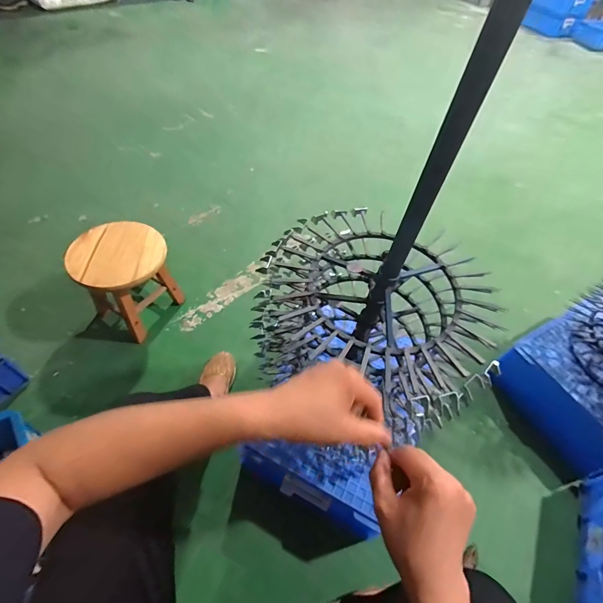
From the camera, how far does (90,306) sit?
1171 millimetres

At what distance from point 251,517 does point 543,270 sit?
1.499m

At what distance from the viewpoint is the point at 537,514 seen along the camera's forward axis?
0.812 metres

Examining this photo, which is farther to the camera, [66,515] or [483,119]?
[483,119]

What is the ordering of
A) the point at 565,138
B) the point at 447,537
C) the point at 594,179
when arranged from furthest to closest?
the point at 565,138 > the point at 594,179 > the point at 447,537

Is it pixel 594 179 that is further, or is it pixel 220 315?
pixel 594 179

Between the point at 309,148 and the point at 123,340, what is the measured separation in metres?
1.177

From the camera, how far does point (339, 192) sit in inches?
61.11

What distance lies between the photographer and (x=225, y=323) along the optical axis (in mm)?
1112

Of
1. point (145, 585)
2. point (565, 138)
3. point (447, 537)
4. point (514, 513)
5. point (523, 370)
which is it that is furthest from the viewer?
point (565, 138)

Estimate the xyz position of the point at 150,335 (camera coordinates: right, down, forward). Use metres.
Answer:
(-0.463, 0.105, 1.067)

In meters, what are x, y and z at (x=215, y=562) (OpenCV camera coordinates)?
(-0.183, 0.556, 0.745)

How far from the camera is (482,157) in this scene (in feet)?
5.772

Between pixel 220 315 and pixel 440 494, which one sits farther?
pixel 220 315

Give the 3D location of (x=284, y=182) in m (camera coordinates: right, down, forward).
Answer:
(-0.074, -0.530, 1.553)

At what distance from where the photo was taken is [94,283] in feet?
2.880

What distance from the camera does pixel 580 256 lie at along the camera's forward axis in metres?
1.413

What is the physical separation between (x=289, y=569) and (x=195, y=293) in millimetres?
878

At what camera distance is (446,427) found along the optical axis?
95.6cm

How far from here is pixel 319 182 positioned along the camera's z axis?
1.568 metres

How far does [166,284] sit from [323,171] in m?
0.922

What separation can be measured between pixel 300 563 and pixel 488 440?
1.815ft

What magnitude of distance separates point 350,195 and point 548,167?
39.28 inches
